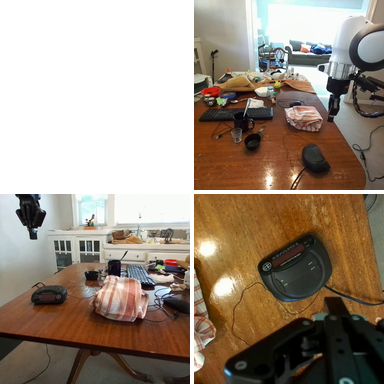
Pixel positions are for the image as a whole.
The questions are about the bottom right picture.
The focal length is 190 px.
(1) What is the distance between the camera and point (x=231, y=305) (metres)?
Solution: Somewhere near 0.430 metres.
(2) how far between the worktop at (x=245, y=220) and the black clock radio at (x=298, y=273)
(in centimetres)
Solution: They're about 14.2 centimetres apart.
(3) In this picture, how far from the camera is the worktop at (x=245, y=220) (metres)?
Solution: It's about 0.370 metres away.
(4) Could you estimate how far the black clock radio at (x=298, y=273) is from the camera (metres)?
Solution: Maybe 0.356 metres.
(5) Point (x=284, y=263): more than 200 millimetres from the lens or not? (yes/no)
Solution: yes
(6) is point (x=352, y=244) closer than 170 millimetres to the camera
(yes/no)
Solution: no
